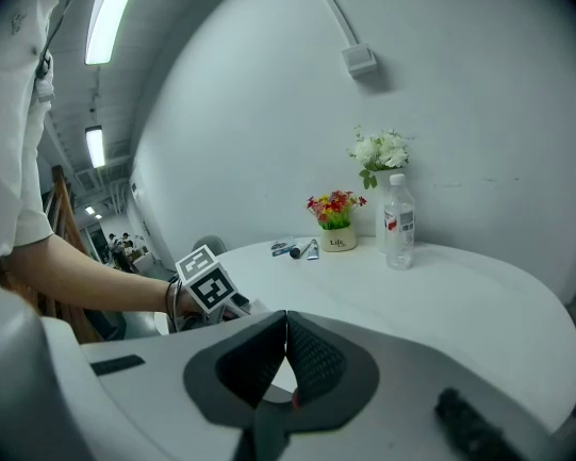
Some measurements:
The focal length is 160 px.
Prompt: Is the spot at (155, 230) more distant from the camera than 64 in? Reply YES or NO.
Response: YES.

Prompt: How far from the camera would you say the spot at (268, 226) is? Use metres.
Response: Around 0.811 m.

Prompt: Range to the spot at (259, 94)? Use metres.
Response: It's about 0.547 m away.

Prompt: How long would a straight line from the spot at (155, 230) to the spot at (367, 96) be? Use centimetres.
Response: Estimated: 320.2 cm.

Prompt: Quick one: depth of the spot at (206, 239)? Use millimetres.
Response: Maybe 1068 mm.

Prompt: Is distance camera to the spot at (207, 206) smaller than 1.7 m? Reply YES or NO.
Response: YES.

